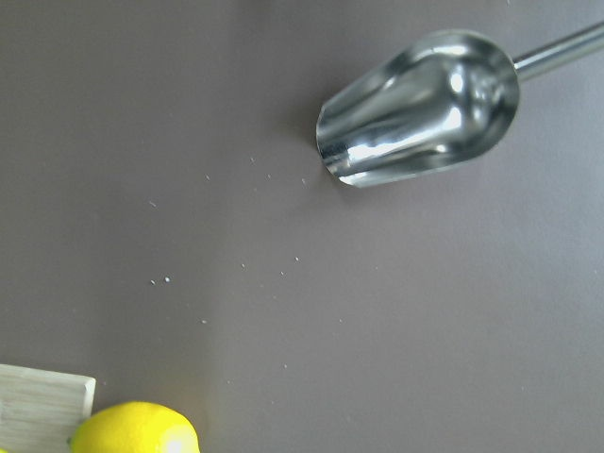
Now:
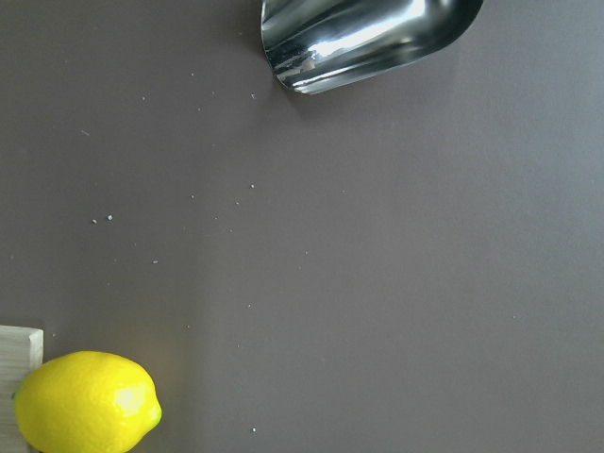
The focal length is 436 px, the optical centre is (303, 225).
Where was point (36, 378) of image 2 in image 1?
[94, 427]
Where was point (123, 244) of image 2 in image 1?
[176, 304]
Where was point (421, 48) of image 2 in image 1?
[454, 156]
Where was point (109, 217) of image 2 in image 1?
[167, 279]
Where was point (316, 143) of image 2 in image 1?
[355, 226]
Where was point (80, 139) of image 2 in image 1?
[148, 208]
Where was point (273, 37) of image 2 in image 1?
[326, 134]
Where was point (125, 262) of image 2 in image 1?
[177, 321]
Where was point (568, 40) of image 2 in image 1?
[578, 150]
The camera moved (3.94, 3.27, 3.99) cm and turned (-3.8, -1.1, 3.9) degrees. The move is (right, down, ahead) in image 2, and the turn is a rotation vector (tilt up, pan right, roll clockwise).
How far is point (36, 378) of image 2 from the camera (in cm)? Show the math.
In image 1: (94, 427)
Lens distortion: small
Without the rotation = (94, 427) rotated by (3.8, 1.1, -3.9) degrees = (123, 404)
Shift in x = 123 − 36 = 87 px
Pixels from centre = 123 − 303 = -180 px
Depth = (focal length × move right − pixels from centre × move ahead) / shift = (436 × 3.94 − (-180) × 3.99) / 87 = (1717.84 − (-718.2)) / 87 = 2436.04 / 87 = 28.0 cm
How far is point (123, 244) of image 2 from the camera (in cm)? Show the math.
In image 1: (176, 304)
Lens distortion: small
Without the rotation = (176, 304) rotated by (3.8, 1.1, -3.9) degrees = (191, 282)
Shift in x = 191 − 123 = 68 px
Pixels from centre = 191 − 303 = -112 px
Depth = (focal length × move right − pixels from centre × move ahead) / shift = (436 × 3.94 − (-112) × 3.99) / 68 = (1717.84 − (-446.88)) / 68 = 2164.72 / 68 = 31.8 cm
